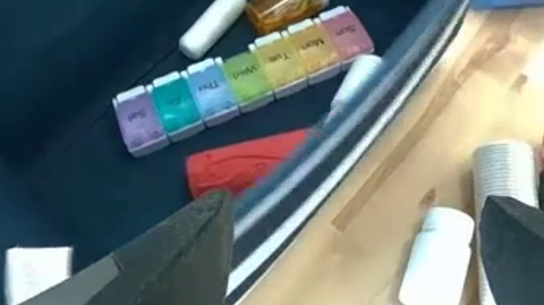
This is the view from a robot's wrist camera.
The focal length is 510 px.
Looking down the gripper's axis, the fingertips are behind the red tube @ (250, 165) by 26 centimetres.
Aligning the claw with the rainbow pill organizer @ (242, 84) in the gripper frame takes 7 centimetres to the left and 6 centimetres down.
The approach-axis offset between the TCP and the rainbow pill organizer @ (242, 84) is 32 centimetres.
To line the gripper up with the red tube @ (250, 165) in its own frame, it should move 6 centimetres to the left and 11 centimetres down.
